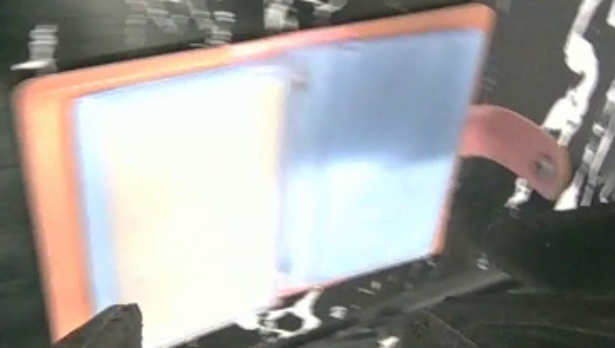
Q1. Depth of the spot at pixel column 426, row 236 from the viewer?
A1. 291 mm

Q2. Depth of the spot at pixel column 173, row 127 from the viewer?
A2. 201 mm

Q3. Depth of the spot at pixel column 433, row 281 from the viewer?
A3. 335 mm

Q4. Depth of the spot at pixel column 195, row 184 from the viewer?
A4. 214 mm

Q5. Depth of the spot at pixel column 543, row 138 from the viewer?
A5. 273 mm

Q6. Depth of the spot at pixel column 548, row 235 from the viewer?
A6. 216 mm

